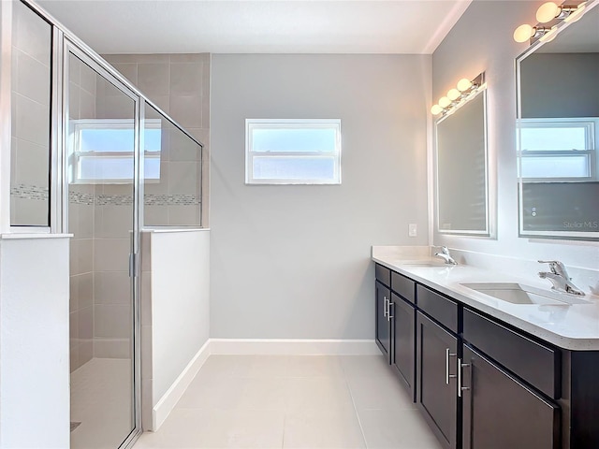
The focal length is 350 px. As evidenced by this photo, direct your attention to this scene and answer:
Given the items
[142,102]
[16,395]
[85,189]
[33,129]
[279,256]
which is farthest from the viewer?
[279,256]

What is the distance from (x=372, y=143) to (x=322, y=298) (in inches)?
58.0

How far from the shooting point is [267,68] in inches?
123

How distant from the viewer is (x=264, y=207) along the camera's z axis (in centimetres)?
312

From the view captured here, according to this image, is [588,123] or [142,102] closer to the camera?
[588,123]

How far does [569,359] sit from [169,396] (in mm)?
2104

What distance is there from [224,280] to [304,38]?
85.8 inches

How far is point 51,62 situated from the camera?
1.27m

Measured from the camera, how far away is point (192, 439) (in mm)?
1882

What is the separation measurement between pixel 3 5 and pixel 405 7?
235 cm

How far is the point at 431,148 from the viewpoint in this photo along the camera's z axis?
309 centimetres

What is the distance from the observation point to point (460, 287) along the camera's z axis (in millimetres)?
1522

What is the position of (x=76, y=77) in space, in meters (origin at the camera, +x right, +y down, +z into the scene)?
(-0.92, -0.61, 1.43)

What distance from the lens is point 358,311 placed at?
123 inches

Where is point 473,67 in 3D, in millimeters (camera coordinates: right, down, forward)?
(1203, -1086, 2402)

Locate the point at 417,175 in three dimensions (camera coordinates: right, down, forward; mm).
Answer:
(1073, -445, 3143)

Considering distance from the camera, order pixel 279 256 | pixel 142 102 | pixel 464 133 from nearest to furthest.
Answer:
pixel 142 102
pixel 464 133
pixel 279 256

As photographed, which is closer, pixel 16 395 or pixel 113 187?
pixel 16 395

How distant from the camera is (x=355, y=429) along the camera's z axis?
196 cm

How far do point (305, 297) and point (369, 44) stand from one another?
7.45 ft

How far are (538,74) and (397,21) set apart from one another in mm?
1286

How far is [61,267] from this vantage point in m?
1.23
